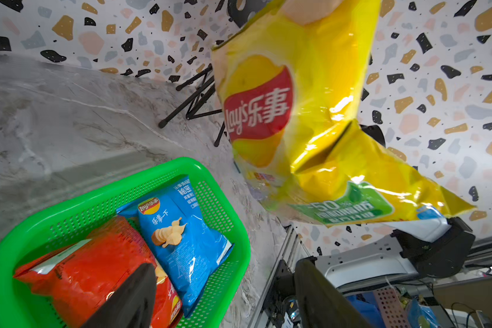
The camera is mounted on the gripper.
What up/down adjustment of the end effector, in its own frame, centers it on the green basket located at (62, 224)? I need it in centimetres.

9.9 cm down

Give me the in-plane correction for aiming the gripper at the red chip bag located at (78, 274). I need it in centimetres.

16.8 cm left / 12.5 cm down

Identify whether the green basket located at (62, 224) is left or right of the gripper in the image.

left

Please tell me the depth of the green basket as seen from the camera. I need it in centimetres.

around 25.6 cm

